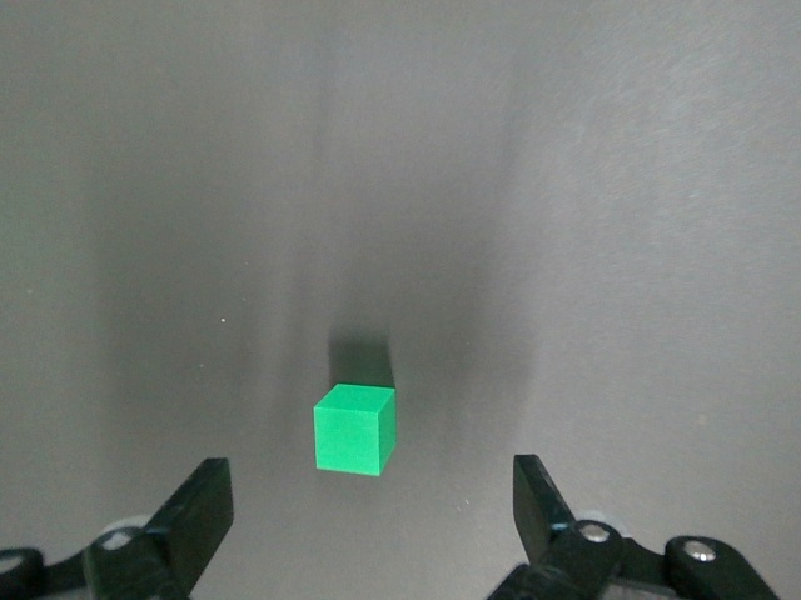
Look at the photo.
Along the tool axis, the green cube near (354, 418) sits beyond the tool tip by 81 millimeters.
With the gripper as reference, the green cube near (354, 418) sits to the left.
